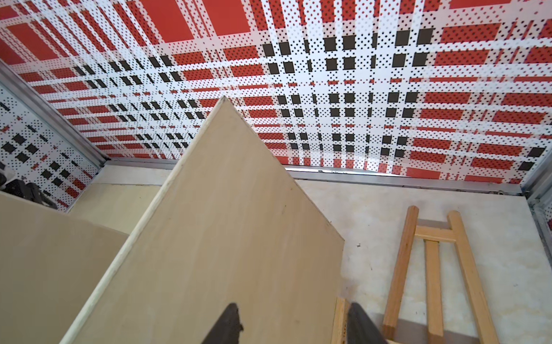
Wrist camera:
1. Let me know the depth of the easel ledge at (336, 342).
32.4 cm
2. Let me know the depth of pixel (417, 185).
51.7 cm
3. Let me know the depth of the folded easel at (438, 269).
37.8 cm
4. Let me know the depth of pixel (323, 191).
55.1 cm
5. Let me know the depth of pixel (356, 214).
49.5 cm
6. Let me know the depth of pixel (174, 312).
17.6 cm
